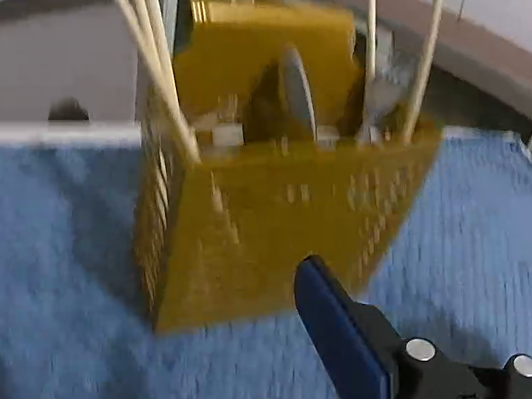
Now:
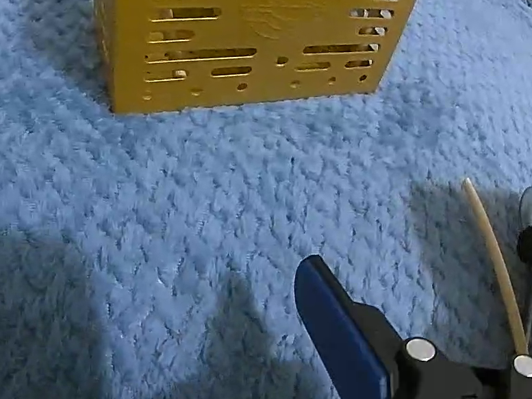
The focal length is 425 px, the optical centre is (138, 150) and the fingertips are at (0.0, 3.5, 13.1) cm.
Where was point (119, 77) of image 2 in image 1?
[162, 312]
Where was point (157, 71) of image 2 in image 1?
[192, 310]
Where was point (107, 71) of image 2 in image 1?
[152, 304]
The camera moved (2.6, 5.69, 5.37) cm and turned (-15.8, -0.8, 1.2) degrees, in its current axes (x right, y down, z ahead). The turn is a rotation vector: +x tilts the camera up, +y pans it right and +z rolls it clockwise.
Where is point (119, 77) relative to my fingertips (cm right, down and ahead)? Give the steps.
In image 1: (162, 312)
Lens distortion: too large to triangulate
Estimated depth ≈ 17.7 cm
Right of the camera = (x - centre x) · depth / focal length = (119 - 138) · 17.7 / 425 = -0.8 cm
Down from the camera = (y - centre y) · depth / focal length = (77 - 150) · 17.7 / 425 = -3.0 cm
Offset = (right, down, depth) - fingertips = (-0.8, -3.0, 17.7) - (0.0, 3.5, 13.1) = (-0.8, -6.5, 4.6) cm
Between the fingers? no
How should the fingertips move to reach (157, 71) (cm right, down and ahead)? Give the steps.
In image 1: (192, 310)
Lens distortion: too large to triangulate
Estimated depth ≈ 17.7 cm
Right of the camera = (x - centre x) · depth / focal length = (157 - 138) · 17.7 / 425 = 0.8 cm
Down from the camera = (y - centre y) · depth / focal length = (71 - 150) · 17.7 / 425 = -3.3 cm
Offset = (right, down, depth) - fingertips = (0.8, -3.3, 17.7) - (0.0, 3.5, 13.1) = (0.8, -6.8, 4.6) cm
Between the fingers? no
